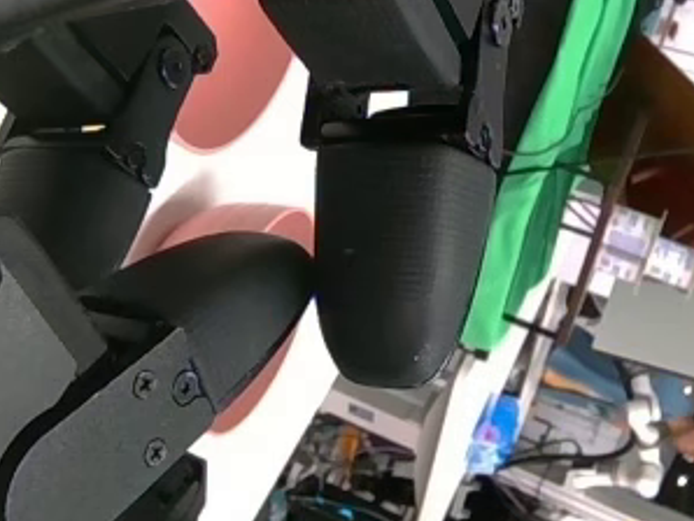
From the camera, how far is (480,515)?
307.7 cm

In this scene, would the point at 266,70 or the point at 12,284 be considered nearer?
the point at 12,284

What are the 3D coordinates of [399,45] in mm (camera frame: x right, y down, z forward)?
(7, -28, 117)

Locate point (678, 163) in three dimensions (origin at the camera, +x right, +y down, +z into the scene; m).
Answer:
(0.429, -0.125, 1.170)

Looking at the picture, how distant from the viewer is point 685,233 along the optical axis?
115.2cm

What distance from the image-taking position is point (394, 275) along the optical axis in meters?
0.127

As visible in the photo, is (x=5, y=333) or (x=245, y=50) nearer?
(x=5, y=333)

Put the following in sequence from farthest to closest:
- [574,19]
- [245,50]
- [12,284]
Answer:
[574,19], [245,50], [12,284]

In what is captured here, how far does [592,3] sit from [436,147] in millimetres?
867

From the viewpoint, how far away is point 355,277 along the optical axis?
5.06 inches

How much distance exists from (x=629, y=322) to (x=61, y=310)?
4.995 ft

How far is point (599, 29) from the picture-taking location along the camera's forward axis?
0.990m

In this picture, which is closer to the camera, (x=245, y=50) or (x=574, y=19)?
(x=245, y=50)

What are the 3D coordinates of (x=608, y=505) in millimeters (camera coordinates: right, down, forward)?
(756, 703, 2715)

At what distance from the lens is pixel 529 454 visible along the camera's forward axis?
2.833 metres

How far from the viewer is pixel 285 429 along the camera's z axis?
2.628 ft

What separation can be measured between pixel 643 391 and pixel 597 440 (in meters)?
0.254

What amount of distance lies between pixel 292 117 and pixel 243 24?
0.121 m

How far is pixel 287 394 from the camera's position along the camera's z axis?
767 millimetres

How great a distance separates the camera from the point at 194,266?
0.118m

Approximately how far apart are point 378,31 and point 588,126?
43.25 inches

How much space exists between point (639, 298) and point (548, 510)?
4.710ft

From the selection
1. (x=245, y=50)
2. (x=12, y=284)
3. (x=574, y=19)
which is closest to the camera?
(x=12, y=284)
